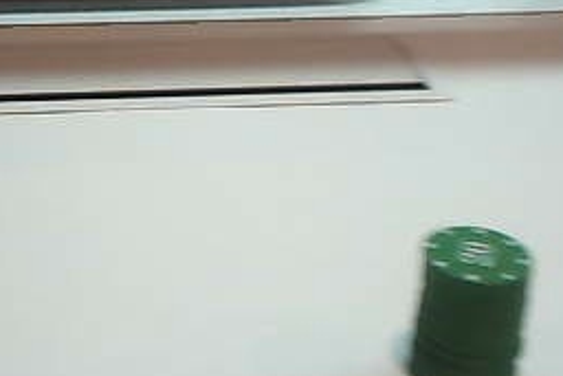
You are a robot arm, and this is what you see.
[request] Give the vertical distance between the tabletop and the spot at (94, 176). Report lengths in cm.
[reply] 0.0cm
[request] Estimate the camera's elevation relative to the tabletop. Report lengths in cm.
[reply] 25.0cm
